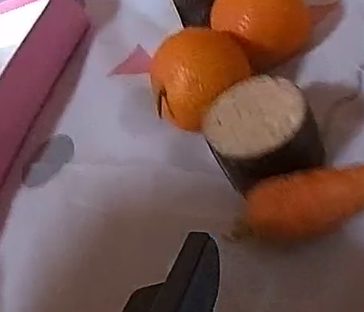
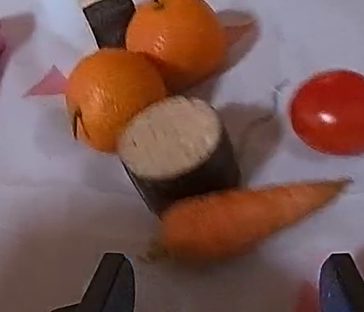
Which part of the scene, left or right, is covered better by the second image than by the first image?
right

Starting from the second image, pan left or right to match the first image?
left

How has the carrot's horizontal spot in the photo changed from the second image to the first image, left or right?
right

